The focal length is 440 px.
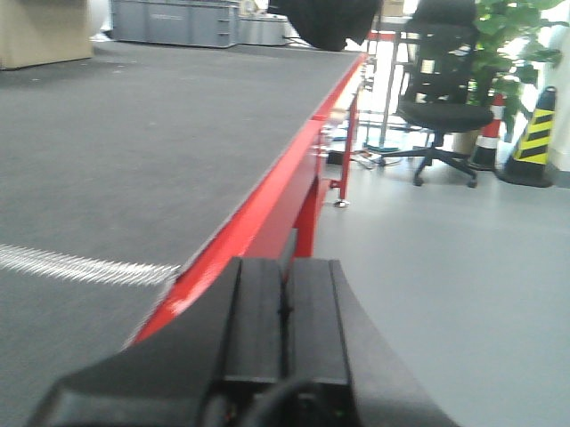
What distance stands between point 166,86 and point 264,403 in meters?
1.15

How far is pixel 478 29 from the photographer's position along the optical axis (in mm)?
2949

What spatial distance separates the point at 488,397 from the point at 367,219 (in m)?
1.16

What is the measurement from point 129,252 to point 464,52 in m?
3.19

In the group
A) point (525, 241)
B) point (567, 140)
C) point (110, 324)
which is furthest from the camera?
point (567, 140)

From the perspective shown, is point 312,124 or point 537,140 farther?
point 537,140

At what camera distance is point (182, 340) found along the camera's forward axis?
0.263 ft

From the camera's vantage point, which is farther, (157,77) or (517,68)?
(517,68)

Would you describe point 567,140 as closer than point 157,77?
No

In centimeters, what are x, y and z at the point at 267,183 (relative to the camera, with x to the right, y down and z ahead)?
(-1.0, -1.1, 55.3)

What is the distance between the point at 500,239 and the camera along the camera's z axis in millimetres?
2164

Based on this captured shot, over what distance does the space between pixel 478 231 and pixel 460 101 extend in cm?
120.5

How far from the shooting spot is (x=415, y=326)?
1.52m

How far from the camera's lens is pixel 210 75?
137.3 cm

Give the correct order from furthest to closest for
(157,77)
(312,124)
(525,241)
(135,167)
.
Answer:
1. (525,241)
2. (157,77)
3. (312,124)
4. (135,167)

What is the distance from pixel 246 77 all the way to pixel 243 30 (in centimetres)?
139.0

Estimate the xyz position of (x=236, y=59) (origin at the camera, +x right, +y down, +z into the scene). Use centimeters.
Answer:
(-16.6, -56.8, 186.6)

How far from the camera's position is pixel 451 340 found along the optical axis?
57.84 inches

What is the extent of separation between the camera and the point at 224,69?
1506 mm

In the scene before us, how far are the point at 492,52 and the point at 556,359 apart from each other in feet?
7.31

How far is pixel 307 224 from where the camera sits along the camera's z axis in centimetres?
101.7

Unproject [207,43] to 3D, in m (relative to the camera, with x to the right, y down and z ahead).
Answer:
(-0.344, -0.763, 2.241)

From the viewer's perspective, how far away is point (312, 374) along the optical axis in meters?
0.08
